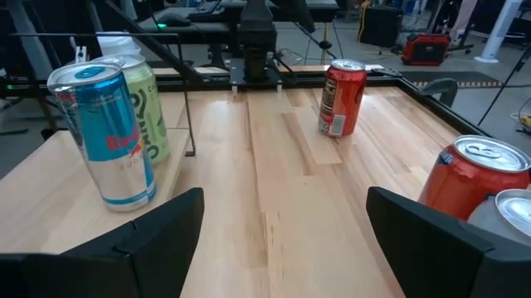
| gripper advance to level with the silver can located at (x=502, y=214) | 4.9 cm. |
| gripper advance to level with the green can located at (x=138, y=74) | 18.1 cm. |
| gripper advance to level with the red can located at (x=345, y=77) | 33.1 cm. |
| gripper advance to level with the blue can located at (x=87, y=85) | 10.5 cm. |
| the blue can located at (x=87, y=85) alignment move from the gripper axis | Left by 14.1 cm, up by 3.2 cm. |
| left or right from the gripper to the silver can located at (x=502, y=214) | Right. |
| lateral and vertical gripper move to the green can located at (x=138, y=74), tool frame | Left by 13.5 cm, up by 3.4 cm. |
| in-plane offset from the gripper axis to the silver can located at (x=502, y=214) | Right by 14.2 cm, down by 4.2 cm. |
